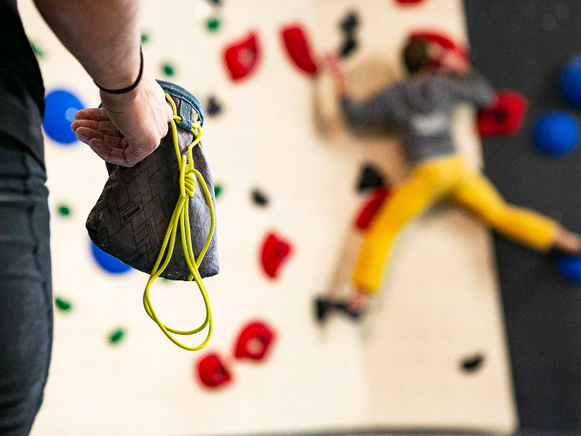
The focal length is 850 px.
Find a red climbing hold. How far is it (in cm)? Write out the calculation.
Pixel: (441, 42)
Edges: (412, 32), (468, 56)
Apparent size = sqrt((468 - 412)^2 + (56 - 32)^2) = 61 px
Actual size: about 32.8 cm
Depth = focal length * actual size / apparent size = 850 * 32.8 / 61 = 457.0 cm
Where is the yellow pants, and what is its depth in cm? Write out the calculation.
Pixel: (456, 190)
Edges: (368, 227), (550, 219)
Apparent size = sqrt((550 - 368)^2 + (227 - 219)^2) = 182 px
Actual size: about 95.2 cm
Depth = focal length * actual size / apparent size = 850 * 95.2 / 182 = 444.6 cm
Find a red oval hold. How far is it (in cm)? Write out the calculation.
Pixel: (299, 48)
Edges: (288, 26), (312, 74)
Apparent size = sqrt((312 - 288)^2 + (74 - 26)^2) = 54 px
Actual size: about 28.7 cm
Depth = focal length * actual size / apparent size = 850 * 28.7 / 54 = 451.8 cm
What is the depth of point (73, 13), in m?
1.932
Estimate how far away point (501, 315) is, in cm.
452.6
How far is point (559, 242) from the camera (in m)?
4.347
